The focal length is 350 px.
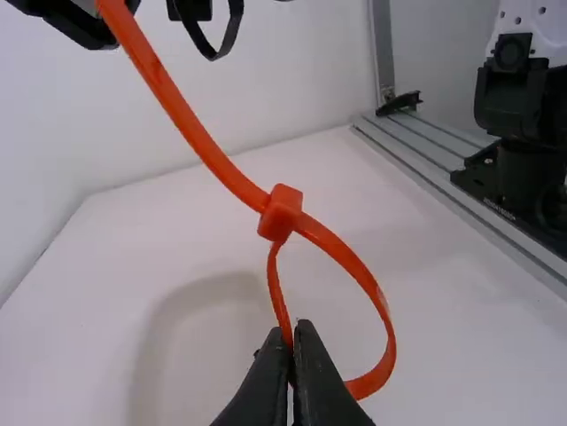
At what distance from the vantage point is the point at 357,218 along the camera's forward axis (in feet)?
1.658

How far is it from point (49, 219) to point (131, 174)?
0.217 meters

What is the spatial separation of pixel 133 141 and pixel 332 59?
509 mm

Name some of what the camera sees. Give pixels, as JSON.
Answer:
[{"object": "cable tie", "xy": [189, 119]}]

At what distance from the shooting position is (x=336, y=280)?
40.6 centimetres

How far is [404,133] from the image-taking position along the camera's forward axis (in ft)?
2.173

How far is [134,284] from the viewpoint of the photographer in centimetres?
48.3

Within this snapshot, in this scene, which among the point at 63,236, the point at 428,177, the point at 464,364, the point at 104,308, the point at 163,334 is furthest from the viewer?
the point at 63,236

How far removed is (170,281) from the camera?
0.471 metres

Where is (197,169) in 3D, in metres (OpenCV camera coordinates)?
(-0.231, -0.116, 0.851)

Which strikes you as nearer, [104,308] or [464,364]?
[464,364]

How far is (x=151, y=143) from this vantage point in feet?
2.729

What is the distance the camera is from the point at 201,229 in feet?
1.899

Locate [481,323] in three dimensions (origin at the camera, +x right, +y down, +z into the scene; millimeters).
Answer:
(175, 98, 315)

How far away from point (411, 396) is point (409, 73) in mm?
749

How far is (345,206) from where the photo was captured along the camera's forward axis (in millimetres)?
543

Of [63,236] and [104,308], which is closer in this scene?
[104,308]

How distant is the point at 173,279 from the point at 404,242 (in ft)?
1.025
